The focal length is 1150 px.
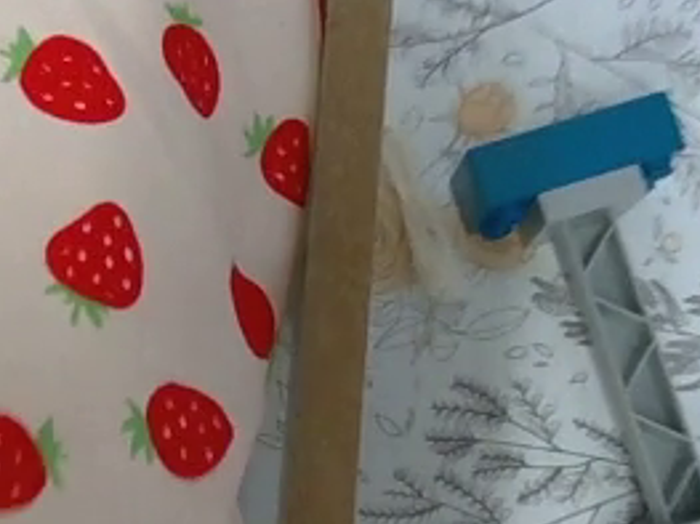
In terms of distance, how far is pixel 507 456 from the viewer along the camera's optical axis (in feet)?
1.182

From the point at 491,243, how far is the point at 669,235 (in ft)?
0.190

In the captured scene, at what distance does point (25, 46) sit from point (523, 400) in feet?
0.726

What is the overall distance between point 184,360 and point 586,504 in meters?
0.204

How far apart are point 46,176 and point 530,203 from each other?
0.198 metres

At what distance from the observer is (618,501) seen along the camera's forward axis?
1.181 feet

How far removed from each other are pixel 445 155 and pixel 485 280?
0.140ft

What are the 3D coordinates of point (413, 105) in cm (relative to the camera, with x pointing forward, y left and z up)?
(38.5, -2.0, 4.9)

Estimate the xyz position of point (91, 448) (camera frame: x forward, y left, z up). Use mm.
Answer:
(177, 41, -29)

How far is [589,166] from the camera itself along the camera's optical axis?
351 mm

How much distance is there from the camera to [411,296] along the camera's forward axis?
37.0 cm

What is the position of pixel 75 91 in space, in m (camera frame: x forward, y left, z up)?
(0.188, 0.044, 0.027)

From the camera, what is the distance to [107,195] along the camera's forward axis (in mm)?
187

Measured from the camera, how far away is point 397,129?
38.2 centimetres

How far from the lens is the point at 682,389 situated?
370 mm

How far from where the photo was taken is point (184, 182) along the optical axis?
198 mm

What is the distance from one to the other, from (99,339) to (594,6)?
26.5 cm

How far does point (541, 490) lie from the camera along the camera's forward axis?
14.12 inches
